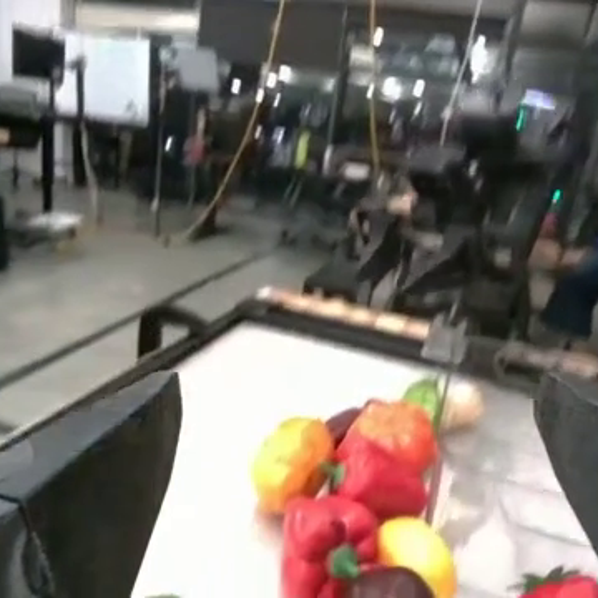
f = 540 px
[INFO] end effector tip to the red pepper seen at (328, 525) distance (mm): 266
